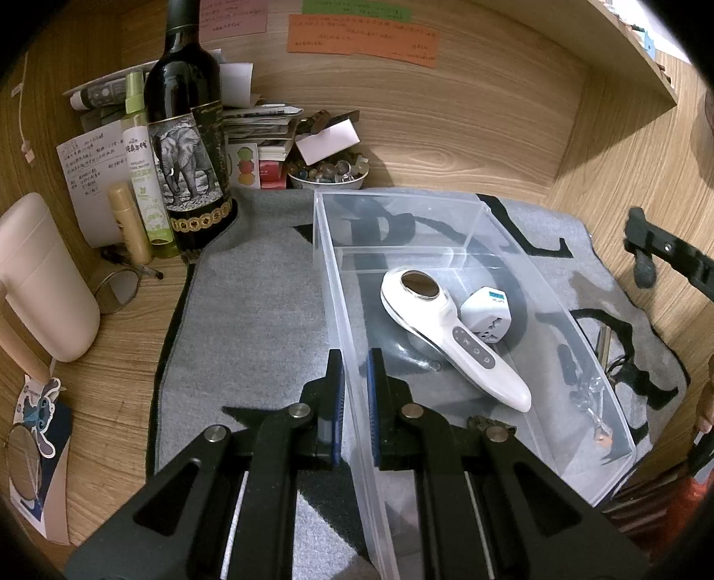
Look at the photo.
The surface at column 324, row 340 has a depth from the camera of 20.4 centimeters.
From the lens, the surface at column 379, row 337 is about 20.9 centimeters away.
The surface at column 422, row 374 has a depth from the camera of 19.1 centimeters.
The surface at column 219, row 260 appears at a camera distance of 23.5 centimeters.
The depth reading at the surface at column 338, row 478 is 13.4 centimeters.
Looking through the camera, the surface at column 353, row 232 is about 23.8 centimeters away.
